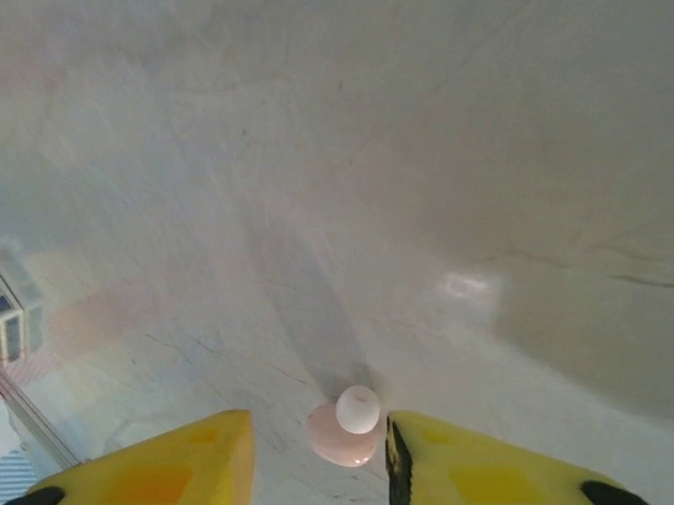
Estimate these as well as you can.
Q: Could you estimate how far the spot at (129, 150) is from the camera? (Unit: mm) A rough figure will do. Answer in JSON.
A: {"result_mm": 164}
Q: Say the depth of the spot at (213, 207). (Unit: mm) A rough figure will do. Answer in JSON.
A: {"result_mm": 147}
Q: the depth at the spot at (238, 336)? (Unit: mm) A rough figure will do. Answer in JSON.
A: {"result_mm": 168}
